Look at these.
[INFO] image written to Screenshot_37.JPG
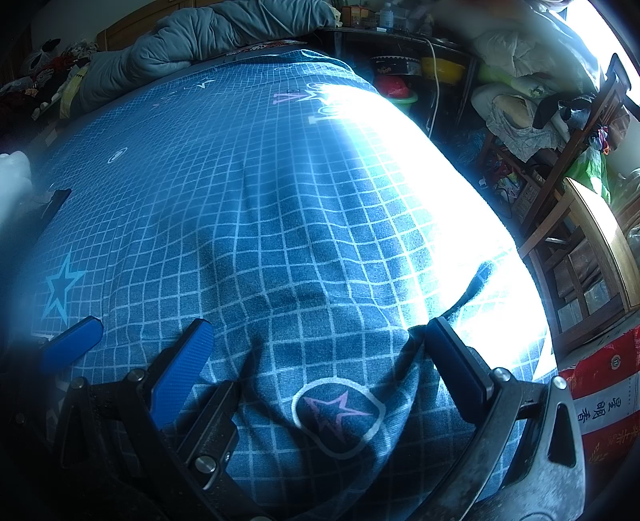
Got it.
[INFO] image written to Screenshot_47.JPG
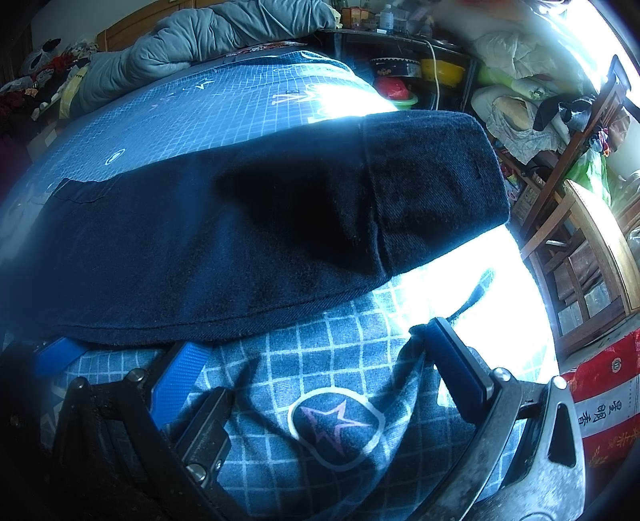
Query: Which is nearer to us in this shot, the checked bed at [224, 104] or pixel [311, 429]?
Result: The nearer one is pixel [311, 429].
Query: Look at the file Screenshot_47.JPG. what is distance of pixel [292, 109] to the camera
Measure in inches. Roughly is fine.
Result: I'd say 9 inches.
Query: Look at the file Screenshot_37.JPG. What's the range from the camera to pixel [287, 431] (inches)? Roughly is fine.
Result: Its depth is about 3 inches.
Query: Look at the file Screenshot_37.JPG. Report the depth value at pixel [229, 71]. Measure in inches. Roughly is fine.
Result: It's 17 inches away.
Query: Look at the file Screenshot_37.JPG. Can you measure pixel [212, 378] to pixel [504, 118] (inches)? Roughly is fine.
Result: My estimate is 43 inches.
